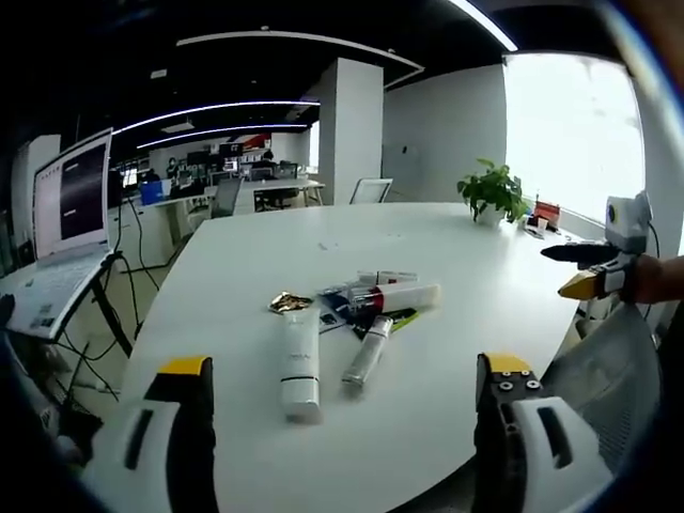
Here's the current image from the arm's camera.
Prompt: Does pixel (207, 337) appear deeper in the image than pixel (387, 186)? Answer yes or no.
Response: no

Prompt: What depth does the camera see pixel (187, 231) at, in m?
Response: 2.61

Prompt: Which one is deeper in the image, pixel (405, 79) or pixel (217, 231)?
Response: pixel (405, 79)

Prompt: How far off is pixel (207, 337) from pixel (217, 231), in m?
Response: 0.63

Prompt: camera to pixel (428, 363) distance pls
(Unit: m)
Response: 0.27

